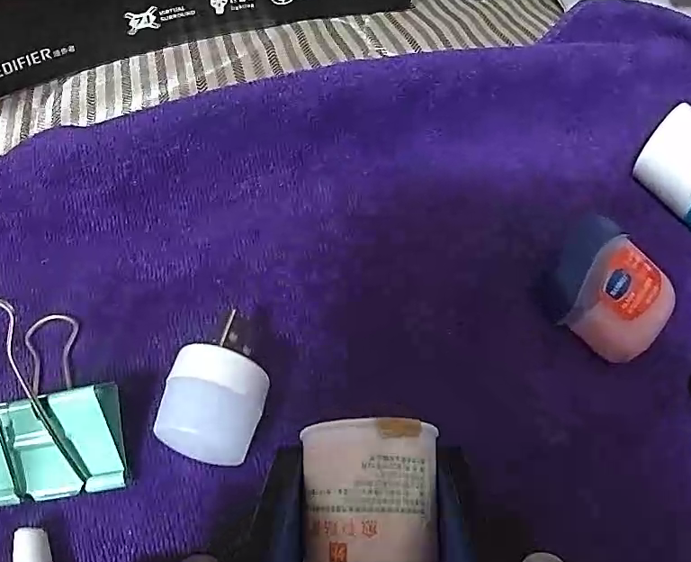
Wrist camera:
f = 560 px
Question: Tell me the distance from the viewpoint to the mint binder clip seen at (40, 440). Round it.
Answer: Somewhere near 11 cm.

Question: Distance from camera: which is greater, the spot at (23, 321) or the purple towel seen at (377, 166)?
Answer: I think the purple towel seen at (377, 166).

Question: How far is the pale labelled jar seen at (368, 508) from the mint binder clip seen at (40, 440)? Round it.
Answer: Straight line: 8 cm.

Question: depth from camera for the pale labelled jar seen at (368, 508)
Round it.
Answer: That's 10 cm.

